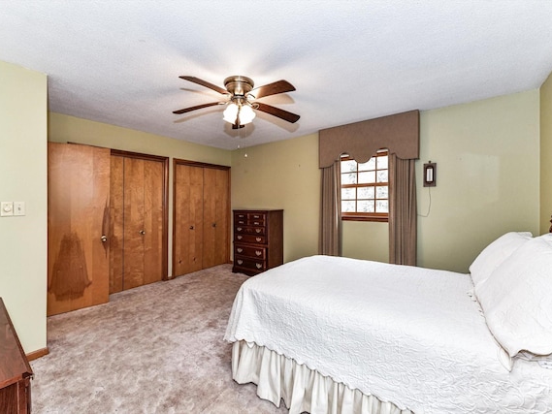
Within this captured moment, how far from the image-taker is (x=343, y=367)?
1406 millimetres

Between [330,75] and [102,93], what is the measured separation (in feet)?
7.42

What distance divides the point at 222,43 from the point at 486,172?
116 inches

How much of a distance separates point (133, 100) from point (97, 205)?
1.37 m

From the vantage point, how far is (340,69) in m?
2.16

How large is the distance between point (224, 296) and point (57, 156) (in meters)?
2.60

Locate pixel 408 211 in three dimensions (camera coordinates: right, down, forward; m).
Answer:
(1.62, 0.06, 3.20)

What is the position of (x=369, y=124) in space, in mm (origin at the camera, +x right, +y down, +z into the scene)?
(1225, -1091, 3435)

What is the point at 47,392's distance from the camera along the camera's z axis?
5.60 feet

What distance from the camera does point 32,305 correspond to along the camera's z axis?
2.12 m

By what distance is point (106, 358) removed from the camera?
82.2 inches

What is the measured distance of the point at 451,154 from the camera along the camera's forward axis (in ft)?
9.86

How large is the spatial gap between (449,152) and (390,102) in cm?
92

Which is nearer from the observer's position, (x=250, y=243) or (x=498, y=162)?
(x=498, y=162)

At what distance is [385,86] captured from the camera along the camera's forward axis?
2509 millimetres

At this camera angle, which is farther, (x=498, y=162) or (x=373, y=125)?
(x=373, y=125)

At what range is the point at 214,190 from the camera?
198 inches

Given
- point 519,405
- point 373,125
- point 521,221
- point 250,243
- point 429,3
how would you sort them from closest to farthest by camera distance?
point 519,405
point 429,3
point 521,221
point 373,125
point 250,243

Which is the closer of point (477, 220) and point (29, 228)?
point (29, 228)

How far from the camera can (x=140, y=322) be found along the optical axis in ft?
8.94

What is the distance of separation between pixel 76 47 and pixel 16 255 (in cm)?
170

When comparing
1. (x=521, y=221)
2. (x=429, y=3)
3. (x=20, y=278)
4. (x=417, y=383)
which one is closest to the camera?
(x=417, y=383)

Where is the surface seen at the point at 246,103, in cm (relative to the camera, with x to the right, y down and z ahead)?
(-26, -91, 224)
